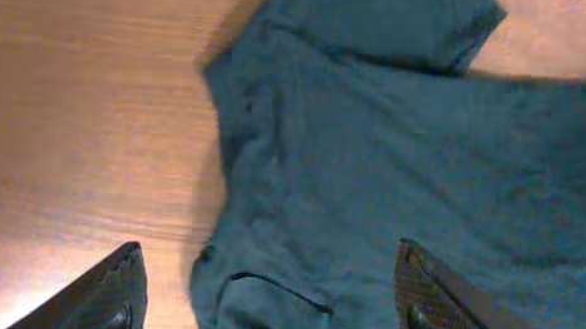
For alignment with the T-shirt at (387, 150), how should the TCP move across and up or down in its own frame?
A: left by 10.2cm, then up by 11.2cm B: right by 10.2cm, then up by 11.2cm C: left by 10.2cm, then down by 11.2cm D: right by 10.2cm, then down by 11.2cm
D
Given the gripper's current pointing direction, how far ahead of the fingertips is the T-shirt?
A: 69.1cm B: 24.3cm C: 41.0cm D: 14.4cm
B
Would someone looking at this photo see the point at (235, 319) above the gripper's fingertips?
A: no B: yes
A
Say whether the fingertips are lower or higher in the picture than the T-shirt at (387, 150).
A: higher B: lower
B
